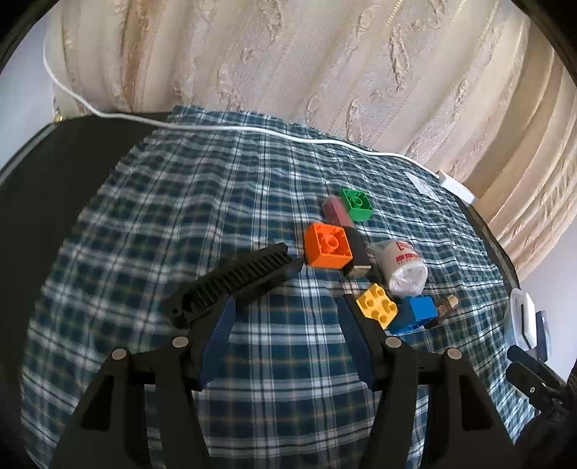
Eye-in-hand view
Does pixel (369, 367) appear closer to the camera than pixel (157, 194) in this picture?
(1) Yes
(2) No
1
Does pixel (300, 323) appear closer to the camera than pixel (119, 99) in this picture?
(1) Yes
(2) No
1
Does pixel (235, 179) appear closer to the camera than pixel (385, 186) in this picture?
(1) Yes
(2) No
1
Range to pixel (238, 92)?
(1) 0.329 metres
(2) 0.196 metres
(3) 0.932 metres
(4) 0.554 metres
1
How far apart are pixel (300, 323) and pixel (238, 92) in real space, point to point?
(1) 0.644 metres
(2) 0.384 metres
2
